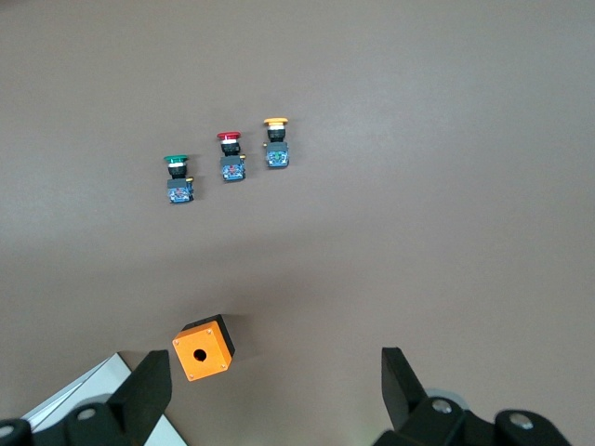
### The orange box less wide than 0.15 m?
Yes

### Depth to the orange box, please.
Its depth is about 0.598 m.

